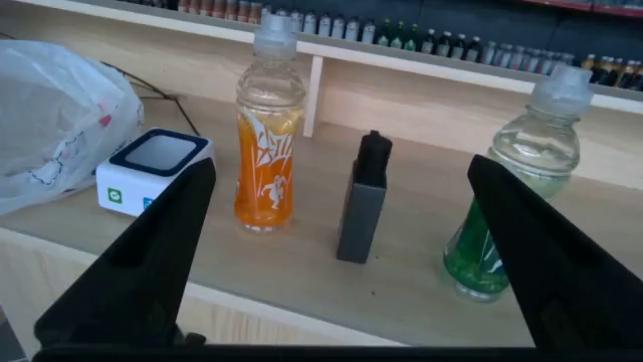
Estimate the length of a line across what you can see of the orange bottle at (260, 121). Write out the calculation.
True size: about 6.0 cm
Edge pixels: (238, 121), (299, 122)
Size in the image = sqrt((299 - 238)^2 + (122 - 121)^2) = 61 px
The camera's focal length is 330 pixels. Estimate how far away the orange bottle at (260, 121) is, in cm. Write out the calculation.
Depth = focal length * true size / size in the image = 330 * 6.0 / 61 = 32.5 cm
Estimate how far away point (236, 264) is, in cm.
33.3
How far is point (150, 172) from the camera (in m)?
0.34
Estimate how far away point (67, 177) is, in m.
0.38
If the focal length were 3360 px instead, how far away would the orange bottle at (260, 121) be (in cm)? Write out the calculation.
Depth = focal length * true size / size in the image = 3360 * 6.0 / 61 = 330.5 cm
